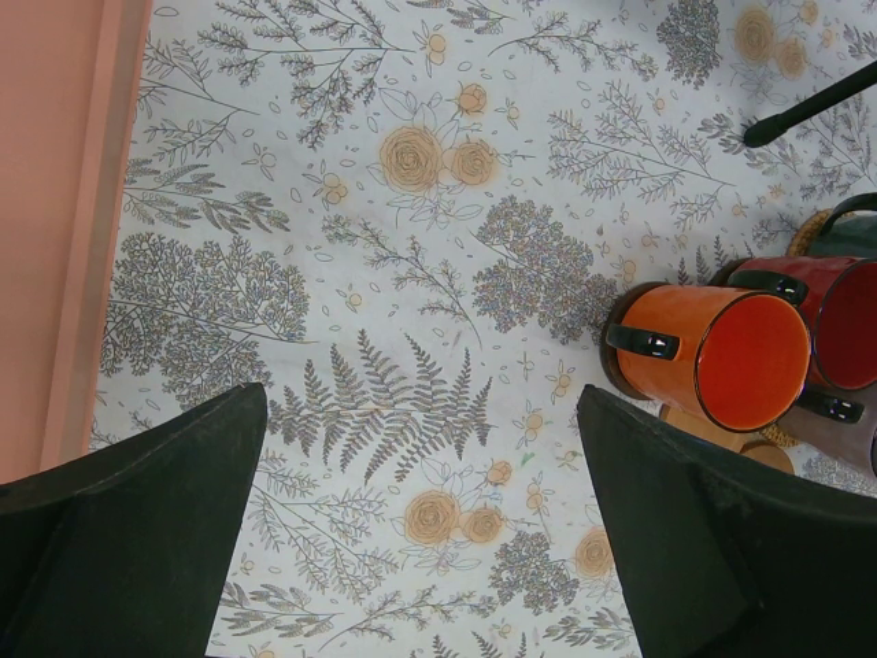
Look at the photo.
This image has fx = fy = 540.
<question>With 12 o'clock as straight ahead, which is closer to the direction of the orange cup for a viewer in front of the camera looking back at it: 3 o'clock or 9 o'clock? Format: JSON</question>
<answer>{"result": "9 o'clock"}</answer>
<question>A card covers exactly one half of the image, right or left. Which half must it be if the orange cup is showing? Format: JSON</question>
<answer>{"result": "left"}</answer>
